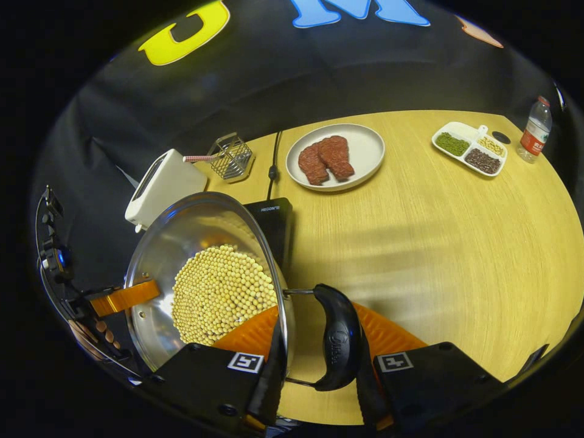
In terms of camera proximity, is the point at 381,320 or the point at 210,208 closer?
the point at 381,320

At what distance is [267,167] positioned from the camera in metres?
0.46

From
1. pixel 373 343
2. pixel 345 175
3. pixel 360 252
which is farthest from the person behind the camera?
pixel 345 175

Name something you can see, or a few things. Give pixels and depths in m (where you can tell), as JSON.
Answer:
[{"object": "wooden table", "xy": [445, 243], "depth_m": 0.217}, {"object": "divided tray", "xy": [463, 129], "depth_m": 0.277}, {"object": "plate", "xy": [369, 146], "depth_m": 0.365}, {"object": "pot", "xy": [183, 228], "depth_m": 0.233}, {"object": "cooktop", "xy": [275, 219], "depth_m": 0.303}, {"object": "bottle", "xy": [533, 130]}]

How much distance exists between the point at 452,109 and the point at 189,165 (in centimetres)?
78.5

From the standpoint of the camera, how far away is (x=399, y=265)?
9.28 inches

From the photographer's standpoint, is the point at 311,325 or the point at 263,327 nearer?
the point at 263,327

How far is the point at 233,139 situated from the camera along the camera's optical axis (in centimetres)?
42.9

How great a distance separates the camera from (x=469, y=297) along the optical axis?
0.16 meters

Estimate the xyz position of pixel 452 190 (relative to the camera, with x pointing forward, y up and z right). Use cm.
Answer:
(24.8, 5.8, 27.0)

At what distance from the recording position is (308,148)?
412 millimetres

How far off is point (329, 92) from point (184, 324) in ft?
2.04

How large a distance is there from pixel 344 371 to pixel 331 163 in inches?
14.18

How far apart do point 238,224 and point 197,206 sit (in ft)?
0.21

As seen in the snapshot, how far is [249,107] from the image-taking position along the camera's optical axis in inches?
18.34

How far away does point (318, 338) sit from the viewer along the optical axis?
0.22 meters

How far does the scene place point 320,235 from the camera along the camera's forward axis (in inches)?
12.46

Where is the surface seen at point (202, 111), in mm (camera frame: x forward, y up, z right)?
(468, 371, -289)
